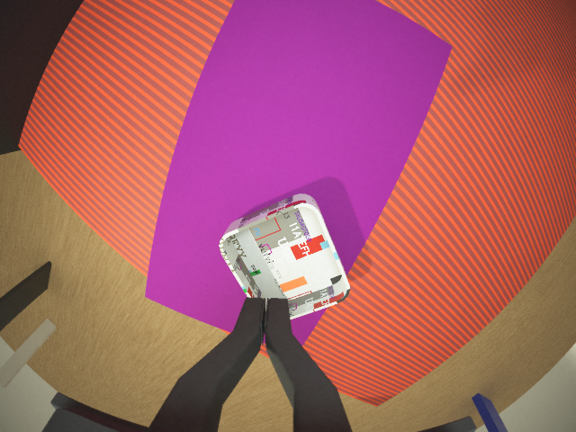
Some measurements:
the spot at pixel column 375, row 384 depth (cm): 46.1
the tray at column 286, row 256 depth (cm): 35.6
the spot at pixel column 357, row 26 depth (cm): 25.9
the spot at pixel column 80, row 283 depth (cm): 145.9
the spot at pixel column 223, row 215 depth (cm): 34.2
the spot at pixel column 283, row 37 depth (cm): 26.7
